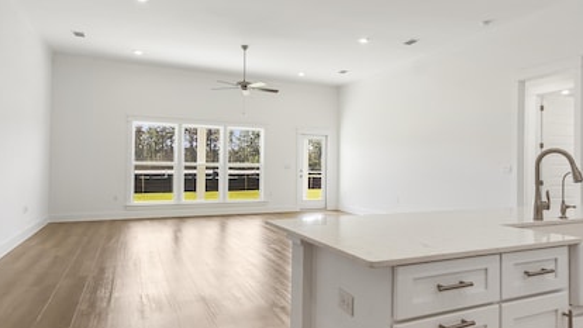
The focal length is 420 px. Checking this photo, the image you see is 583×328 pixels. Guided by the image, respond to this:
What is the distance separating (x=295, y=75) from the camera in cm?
944

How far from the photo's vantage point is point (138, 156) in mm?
9280

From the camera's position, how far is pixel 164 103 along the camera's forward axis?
366 inches

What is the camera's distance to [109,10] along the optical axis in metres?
5.92

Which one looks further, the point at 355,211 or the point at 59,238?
the point at 355,211

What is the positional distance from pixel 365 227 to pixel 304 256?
29 cm

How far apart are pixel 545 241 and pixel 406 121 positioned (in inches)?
263

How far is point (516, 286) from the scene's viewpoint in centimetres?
140

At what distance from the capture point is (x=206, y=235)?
22.4ft

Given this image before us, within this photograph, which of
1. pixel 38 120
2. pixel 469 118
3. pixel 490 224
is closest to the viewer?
pixel 490 224

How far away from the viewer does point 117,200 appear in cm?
899

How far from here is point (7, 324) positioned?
10.4 ft

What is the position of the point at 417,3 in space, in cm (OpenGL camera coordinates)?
(153, 194, -497)

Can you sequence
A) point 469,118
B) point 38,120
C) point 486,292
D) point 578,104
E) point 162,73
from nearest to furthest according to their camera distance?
point 486,292 < point 578,104 < point 469,118 < point 38,120 < point 162,73

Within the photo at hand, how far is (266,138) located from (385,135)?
2875 mm

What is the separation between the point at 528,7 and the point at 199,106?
22.1 feet

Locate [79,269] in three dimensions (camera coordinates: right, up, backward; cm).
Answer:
(-215, -109, -476)

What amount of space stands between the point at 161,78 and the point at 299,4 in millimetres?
4835

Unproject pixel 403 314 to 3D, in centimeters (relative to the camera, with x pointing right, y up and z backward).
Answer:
(34, -45, -123)

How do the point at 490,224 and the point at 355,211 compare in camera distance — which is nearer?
the point at 490,224

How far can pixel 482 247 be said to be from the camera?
1.34m

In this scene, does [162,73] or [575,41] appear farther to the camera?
[162,73]

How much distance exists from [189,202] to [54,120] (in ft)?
9.44
